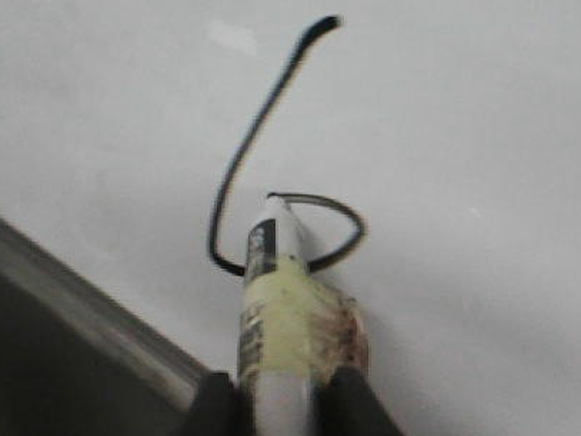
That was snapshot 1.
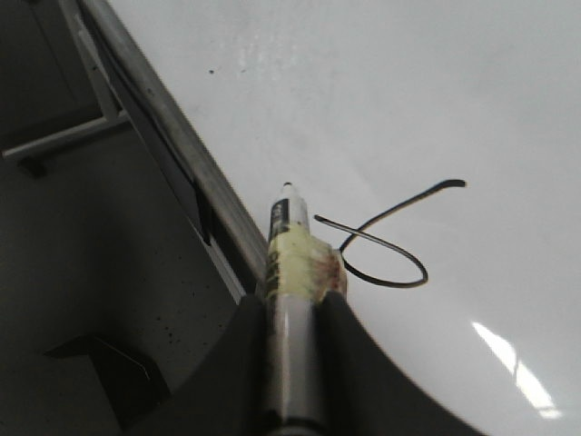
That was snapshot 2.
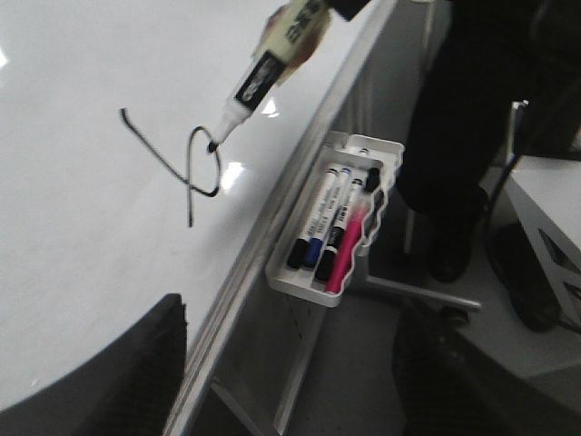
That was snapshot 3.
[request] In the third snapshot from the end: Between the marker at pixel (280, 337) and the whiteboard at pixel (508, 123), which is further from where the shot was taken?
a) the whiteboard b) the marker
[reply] a
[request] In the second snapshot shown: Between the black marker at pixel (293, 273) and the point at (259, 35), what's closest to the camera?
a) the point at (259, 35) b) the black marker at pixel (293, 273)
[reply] b
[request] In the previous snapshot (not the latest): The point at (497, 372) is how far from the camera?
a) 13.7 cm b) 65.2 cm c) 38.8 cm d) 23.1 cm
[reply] d
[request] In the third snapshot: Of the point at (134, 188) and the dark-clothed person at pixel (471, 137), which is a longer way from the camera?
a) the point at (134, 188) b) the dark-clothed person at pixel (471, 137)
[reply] b
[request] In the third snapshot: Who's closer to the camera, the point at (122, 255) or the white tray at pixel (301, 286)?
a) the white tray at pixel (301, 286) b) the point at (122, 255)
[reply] b
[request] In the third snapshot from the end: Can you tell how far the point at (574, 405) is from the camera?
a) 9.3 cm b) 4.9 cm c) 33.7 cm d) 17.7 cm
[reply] d
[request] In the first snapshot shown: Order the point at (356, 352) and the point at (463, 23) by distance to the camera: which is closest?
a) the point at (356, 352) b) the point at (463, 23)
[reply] a
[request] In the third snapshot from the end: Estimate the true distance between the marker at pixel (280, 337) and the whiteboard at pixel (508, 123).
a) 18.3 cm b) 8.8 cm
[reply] b
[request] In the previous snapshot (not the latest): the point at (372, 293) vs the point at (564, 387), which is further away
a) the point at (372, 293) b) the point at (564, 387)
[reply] a
